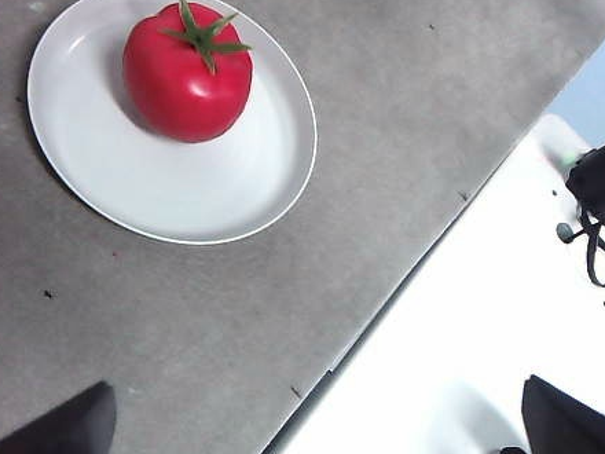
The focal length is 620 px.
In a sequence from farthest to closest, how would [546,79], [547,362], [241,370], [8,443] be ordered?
[546,79]
[547,362]
[241,370]
[8,443]

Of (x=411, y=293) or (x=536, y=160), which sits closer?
(x=411, y=293)

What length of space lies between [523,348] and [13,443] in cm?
44.5

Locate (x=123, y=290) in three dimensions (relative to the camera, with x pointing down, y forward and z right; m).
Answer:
(0.038, 0.375, -0.107)

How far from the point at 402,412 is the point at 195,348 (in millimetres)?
149

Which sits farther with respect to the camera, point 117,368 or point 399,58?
point 399,58

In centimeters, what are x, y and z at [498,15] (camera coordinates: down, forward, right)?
(-20.3, 60.5, 18.9)

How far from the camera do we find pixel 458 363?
45.3 cm

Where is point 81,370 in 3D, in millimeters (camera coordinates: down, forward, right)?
(80, 351, -123)

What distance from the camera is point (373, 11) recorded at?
1.765 feet

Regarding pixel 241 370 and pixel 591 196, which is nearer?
pixel 241 370

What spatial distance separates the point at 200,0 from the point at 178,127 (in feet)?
0.38

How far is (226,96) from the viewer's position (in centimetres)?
38.3

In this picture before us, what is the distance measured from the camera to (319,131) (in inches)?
18.64

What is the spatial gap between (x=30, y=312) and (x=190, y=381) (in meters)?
0.10

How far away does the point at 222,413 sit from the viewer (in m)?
0.37

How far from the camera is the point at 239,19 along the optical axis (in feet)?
1.49

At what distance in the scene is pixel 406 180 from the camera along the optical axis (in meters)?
0.49

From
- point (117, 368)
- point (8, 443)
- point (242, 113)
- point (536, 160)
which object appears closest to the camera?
point (8, 443)

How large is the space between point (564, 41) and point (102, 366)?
0.54 meters

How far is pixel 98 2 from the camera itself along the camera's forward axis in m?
0.42

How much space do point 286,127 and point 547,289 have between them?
25.4cm

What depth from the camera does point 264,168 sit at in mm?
439
